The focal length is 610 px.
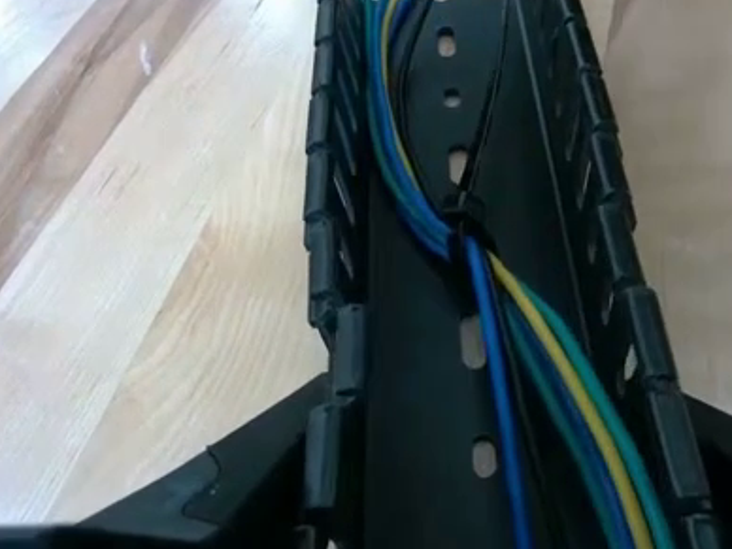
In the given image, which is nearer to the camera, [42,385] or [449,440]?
[449,440]

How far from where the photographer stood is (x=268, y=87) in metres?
0.191

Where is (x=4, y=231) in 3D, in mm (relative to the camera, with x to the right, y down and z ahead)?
(-98, -12, 178)

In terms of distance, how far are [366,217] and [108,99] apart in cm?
11.1

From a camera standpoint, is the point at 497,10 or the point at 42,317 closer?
the point at 42,317

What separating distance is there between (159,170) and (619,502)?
14.9 centimetres

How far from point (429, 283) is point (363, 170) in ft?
0.103

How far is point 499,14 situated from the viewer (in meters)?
0.182

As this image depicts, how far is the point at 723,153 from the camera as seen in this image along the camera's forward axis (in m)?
0.142

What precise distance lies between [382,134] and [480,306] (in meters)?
0.054

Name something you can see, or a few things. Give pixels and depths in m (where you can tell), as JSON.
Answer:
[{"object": "cables", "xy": [487, 317]}, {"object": "duct", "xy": [412, 365], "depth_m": 0.122}]

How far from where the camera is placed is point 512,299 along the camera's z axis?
11.6 cm

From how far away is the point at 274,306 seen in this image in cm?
14.5

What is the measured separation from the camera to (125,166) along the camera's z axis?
0.183m

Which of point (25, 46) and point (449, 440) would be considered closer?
point (449, 440)

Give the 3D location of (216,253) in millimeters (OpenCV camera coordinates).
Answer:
(-37, -5, 158)

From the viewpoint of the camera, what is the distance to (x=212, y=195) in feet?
0.557

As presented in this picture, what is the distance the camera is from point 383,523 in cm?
10.5
